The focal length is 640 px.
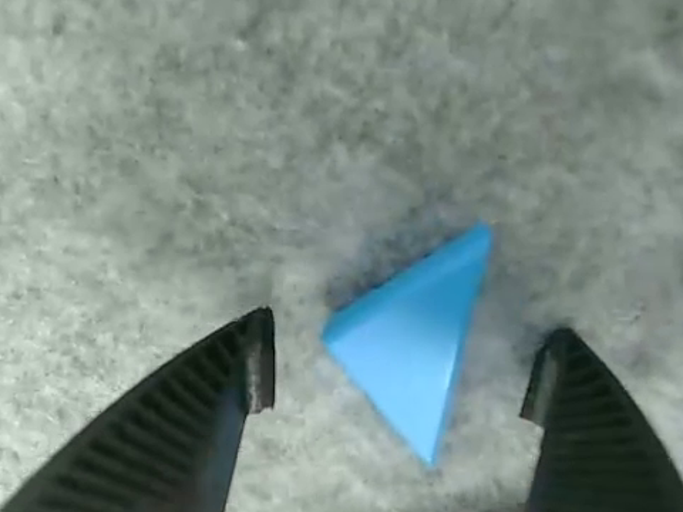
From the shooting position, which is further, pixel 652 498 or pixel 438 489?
pixel 438 489

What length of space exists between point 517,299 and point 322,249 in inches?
1.34

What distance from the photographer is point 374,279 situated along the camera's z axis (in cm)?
11.5

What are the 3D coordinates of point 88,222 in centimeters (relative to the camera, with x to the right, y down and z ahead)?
(-4.8, -0.6, 12.0)

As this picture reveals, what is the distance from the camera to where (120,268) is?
0.403ft

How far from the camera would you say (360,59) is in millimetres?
99

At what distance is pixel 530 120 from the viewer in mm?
98

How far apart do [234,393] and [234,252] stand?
1.01 inches

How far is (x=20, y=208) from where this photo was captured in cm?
12.1

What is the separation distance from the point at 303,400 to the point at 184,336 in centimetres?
2.7

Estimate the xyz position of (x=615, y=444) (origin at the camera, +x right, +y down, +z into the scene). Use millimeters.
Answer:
(38, 26, 94)

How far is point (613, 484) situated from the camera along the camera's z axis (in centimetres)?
8.8

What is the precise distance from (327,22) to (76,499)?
0.075m

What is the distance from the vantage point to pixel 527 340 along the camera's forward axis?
0.379ft

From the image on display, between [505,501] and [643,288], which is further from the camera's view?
[505,501]

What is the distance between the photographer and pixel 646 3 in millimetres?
89

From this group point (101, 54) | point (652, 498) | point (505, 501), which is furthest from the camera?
point (505, 501)

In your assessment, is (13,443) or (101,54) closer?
(101,54)

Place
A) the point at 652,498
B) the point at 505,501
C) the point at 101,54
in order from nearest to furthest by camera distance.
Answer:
the point at 652,498 → the point at 101,54 → the point at 505,501

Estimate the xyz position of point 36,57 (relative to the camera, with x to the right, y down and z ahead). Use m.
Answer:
(-0.053, -0.034, 0.108)

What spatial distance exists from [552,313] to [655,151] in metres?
0.031

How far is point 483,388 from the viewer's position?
121mm
